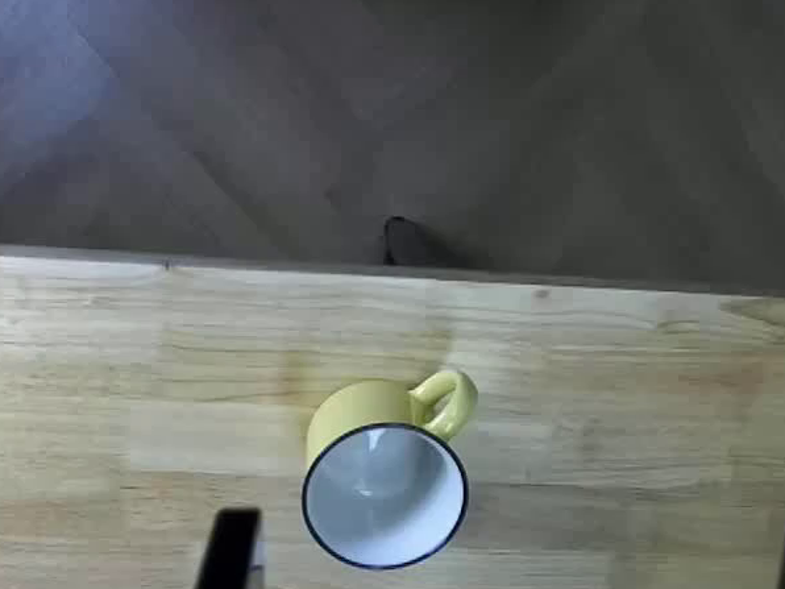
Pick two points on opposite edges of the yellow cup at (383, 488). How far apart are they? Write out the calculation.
True span ≈ 11.7 cm
Edges: (377, 569), (393, 381)
Span in the image = sqrt((393 - 377)^2 + (569 - 381)^2) = 189 px
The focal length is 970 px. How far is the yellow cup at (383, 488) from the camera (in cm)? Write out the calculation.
Distance from the camera = focal length * true span / span in the image = 970 * 11.7 / 189 = 60.0 cm
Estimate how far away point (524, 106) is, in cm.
130.1
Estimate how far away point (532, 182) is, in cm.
133.7
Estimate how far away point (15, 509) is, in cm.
63.8
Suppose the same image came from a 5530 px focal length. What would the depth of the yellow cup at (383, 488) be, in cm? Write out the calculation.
Distance from the camera = focal length * true span / span in the image = 5530 * 11.7 / 189 = 342.3 cm
